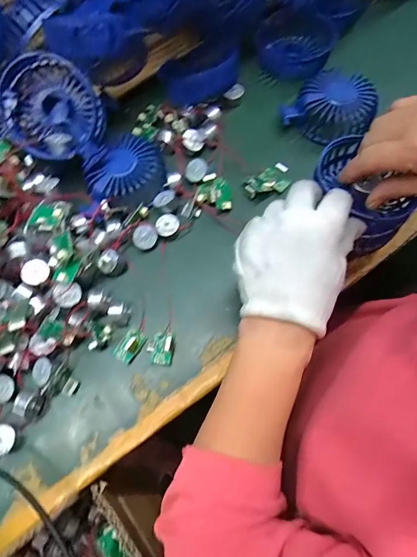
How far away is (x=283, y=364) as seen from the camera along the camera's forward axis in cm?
26.0

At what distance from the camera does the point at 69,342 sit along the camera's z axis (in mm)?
342

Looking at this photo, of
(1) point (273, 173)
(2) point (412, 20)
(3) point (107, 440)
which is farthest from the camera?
(2) point (412, 20)

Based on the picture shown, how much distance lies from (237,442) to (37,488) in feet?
0.612

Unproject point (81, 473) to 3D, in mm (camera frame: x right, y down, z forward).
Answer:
(-107, 164, 325)

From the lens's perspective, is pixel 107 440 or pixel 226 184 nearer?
pixel 107 440

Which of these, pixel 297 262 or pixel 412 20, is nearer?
pixel 297 262

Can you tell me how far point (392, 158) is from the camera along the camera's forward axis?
10.98 inches

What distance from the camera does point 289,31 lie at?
0.472 meters

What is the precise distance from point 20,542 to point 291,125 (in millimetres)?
465

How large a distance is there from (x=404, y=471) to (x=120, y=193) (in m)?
0.323

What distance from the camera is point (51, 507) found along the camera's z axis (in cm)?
31.5

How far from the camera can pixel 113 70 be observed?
42.6cm

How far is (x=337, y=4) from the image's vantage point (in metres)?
0.460

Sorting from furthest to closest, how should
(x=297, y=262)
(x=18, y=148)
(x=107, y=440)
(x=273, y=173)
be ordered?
(x=273, y=173), (x=18, y=148), (x=107, y=440), (x=297, y=262)

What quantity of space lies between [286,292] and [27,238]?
0.780ft

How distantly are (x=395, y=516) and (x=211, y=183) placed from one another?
1.029 ft

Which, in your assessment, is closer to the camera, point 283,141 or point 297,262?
point 297,262

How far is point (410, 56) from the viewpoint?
1.986ft

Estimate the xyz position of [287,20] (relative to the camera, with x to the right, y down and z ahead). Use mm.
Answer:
(97, -314, 471)

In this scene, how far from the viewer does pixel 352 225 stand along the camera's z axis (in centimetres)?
30.1

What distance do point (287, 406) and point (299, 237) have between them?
4.55 inches

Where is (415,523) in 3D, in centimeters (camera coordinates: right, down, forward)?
(9.7, 11.5, 18.1)
